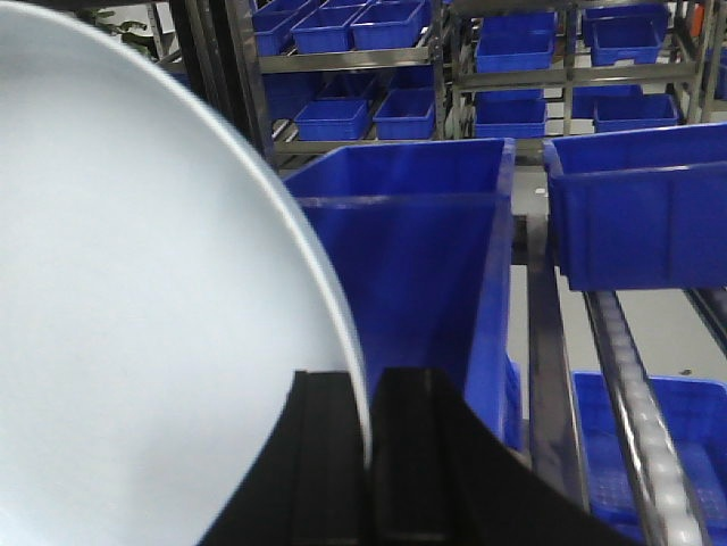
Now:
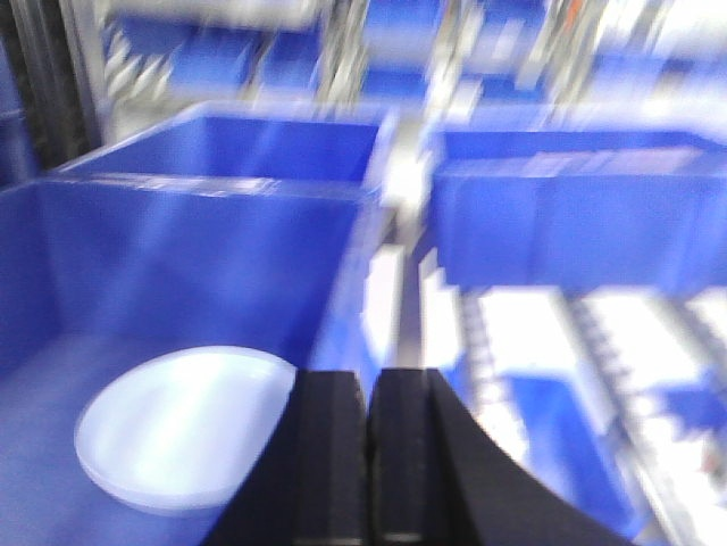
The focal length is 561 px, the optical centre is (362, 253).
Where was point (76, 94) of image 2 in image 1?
[251, 136]
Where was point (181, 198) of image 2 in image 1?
[343, 211]
